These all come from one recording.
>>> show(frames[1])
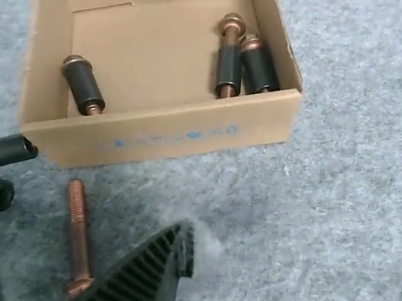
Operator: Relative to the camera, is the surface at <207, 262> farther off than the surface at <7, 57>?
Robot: Nope
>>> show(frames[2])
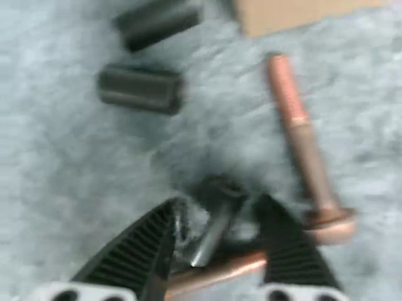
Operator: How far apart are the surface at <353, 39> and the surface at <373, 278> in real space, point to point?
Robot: Just about 0.094 m.
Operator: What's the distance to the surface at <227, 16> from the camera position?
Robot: I'd estimate 0.115 m.
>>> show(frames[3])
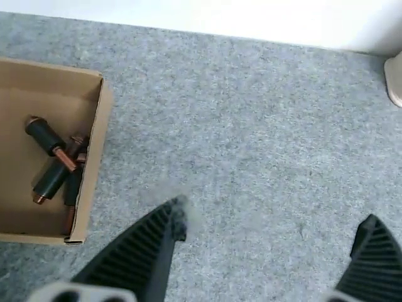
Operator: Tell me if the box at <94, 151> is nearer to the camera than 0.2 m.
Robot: Nope
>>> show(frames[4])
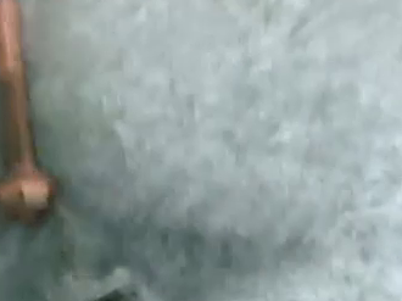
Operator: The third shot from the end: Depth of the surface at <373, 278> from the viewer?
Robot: It's roughly 0.113 m from the lens.
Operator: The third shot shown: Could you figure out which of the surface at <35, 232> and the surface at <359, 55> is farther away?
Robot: The more distant is the surface at <359, 55>.
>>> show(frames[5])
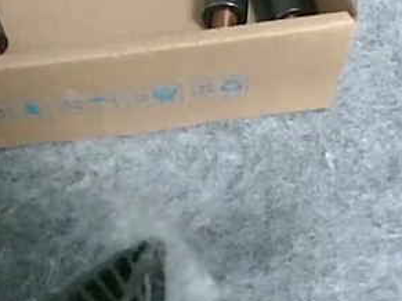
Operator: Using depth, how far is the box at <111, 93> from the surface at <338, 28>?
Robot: I'd say 0.076 m.
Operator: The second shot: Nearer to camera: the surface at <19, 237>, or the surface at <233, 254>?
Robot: The surface at <233, 254>, by the look of it.
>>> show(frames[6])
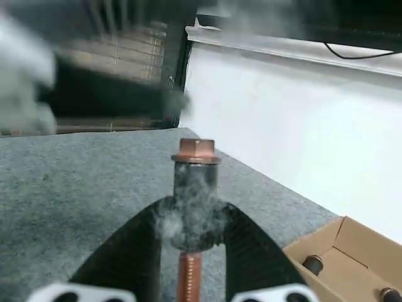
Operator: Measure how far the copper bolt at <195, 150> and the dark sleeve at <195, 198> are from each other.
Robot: roughly 0.019 m
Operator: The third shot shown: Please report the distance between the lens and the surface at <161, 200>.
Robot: About 0.285 m.
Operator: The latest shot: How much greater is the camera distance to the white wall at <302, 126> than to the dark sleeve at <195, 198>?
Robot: 0.419 m, approximately.
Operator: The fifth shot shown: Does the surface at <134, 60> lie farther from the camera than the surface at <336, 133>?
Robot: Nope
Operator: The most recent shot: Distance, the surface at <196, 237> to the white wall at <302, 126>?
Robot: Looks like 0.463 m.
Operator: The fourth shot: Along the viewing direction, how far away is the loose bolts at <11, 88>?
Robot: 0.178 m or so.
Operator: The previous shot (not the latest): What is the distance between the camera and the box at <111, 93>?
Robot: The box at <111, 93> sits about 0.206 m away.
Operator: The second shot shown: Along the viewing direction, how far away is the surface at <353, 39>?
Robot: Approximately 0.107 m.
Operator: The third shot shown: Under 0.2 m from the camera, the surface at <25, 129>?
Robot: Nope
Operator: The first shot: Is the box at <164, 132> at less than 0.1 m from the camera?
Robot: Nope
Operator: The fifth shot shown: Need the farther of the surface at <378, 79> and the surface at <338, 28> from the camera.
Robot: The surface at <378, 79> lies farther out.
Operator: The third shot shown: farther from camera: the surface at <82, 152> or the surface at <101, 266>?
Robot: The surface at <82, 152> is deeper.
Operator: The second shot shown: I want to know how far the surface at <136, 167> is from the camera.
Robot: 0.132 m from the camera.
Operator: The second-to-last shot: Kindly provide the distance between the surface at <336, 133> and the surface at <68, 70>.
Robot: Estimated: 0.100 m.
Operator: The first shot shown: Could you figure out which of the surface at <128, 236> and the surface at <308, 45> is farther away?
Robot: My answer is the surface at <308, 45>.
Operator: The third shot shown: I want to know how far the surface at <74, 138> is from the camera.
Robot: The surface at <74, 138> sits about 0.283 m away.
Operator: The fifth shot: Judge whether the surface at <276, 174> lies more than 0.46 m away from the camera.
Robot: Nope
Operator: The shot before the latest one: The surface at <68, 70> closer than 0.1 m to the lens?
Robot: Nope
